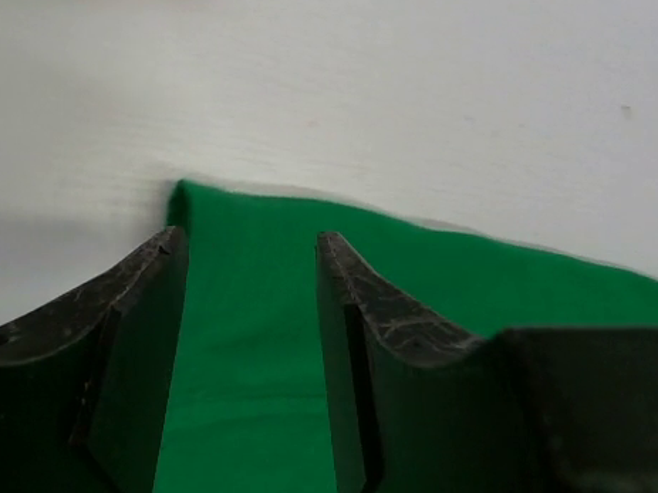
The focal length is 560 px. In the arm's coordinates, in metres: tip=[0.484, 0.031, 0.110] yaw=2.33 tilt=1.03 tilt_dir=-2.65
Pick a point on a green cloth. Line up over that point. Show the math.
Green cloth: at (246, 436)
Going straight down, the gripper lands at: (169, 236)
Error right in the picture: about 0.036 m
Error up in the picture: about -0.087 m
Picture right, in the arm's axes = (cos(yaw), sin(yaw)) = (cos(2.33), sin(2.33)) = (-0.688, 0.725)
Picture up, in the arm's axes = (-sin(yaw), cos(yaw)) = (-0.725, -0.688)
Move = error right * picture right + error up * picture up = 0.036 * (-0.688, 0.725) + (-0.087) * (-0.725, -0.688) = (0.038, 0.086) m
Target = tip + move = (0.484, 0.031) + (0.038, 0.086) = (0.522, 0.117) m
Distance to move = sqrt(0.038^2 + 0.086^2) = 0.094 m
Lined up before moving (within 0.02 m)? 0.094 >= 0.02, so no
